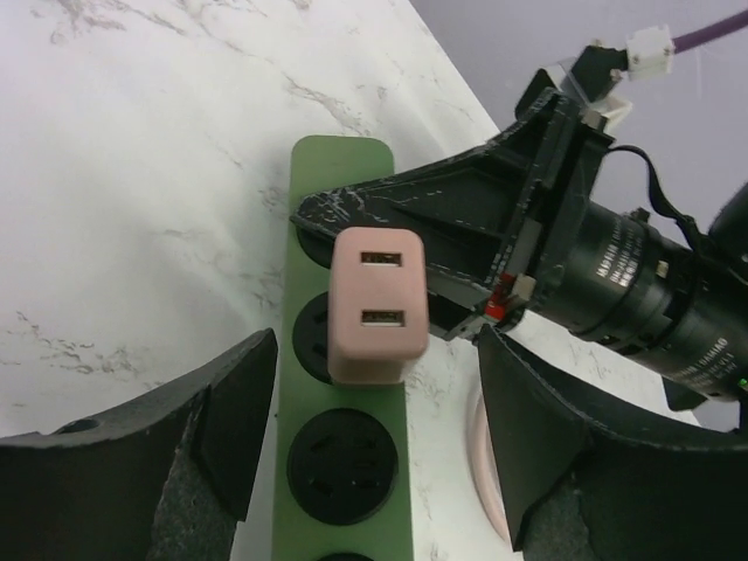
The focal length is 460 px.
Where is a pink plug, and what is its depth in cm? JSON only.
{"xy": [378, 306], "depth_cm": 12.7}
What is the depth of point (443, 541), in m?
0.213
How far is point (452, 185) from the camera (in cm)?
18.7
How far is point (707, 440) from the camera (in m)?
0.063
